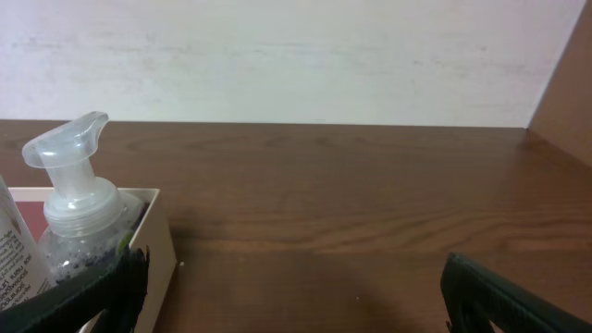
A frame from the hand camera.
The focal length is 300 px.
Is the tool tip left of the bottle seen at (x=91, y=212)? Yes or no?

no

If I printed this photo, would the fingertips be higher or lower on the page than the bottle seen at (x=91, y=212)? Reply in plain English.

In the photo, the fingertips appear lower than the bottle seen at (x=91, y=212).

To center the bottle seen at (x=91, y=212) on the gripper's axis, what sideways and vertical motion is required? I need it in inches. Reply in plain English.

To center the bottle seen at (x=91, y=212) on the tool axis, the gripper moves 4.9 in left and 1.2 in down.

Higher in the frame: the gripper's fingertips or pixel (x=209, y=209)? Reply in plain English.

In the frame, pixel (x=209, y=209) appears higher than the gripper's fingertips.

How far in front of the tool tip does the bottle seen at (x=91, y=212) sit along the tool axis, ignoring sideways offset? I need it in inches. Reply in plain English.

Counting only the direction the gripper points, the bottle seen at (x=91, y=212) is ahead of the jaw tips by 3.2 in.

